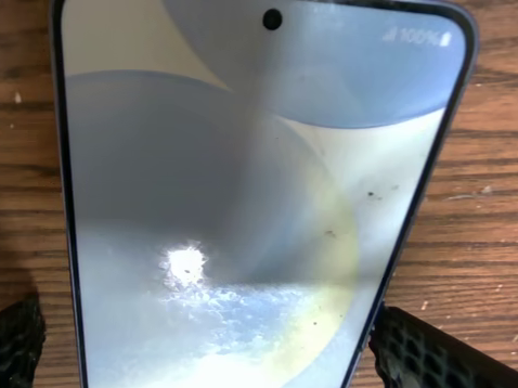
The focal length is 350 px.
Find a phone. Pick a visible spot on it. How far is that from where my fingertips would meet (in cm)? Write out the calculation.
Where the fingertips would meet: at (206, 320), depth ≈ 9.5 cm
Phone: at (256, 112), depth ≈ 6.7 cm
Forward = object depth - fingertip depth = 6.7 - 9.5 = -2.8 cm
Right of the fingertips ≈ 1.0 cm
Down from the fingertips ≈ -5.0 cm
Straight-line distance = √(forward² + right² + down²) = √((-2.8)² + 1.0² + (-5.0)²) = 5.8 cm
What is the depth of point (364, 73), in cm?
6.4
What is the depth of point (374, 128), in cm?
6.9
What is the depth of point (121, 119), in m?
0.07
